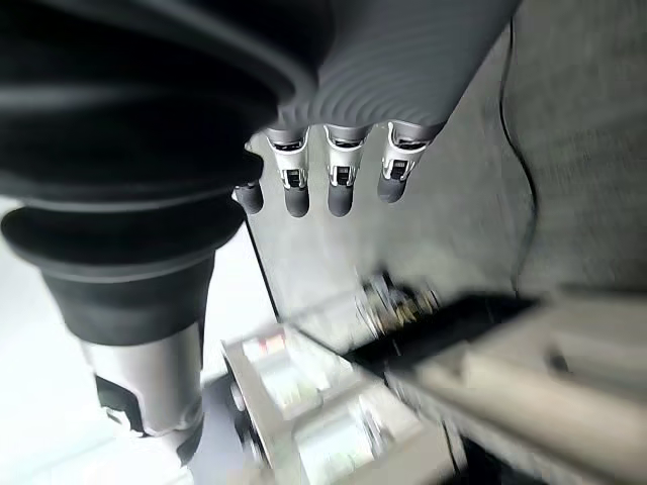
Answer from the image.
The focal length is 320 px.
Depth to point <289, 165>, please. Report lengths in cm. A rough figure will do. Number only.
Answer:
15
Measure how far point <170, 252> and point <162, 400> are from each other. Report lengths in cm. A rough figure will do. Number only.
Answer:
6
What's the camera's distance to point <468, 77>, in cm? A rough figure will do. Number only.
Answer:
9
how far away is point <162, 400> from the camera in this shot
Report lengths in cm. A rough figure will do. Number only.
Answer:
10
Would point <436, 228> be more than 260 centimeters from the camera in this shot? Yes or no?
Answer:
No.
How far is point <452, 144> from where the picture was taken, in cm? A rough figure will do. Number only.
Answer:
90
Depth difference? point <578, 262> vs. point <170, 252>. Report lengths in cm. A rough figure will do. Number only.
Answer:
63
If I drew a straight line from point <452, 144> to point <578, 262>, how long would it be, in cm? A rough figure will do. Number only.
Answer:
43
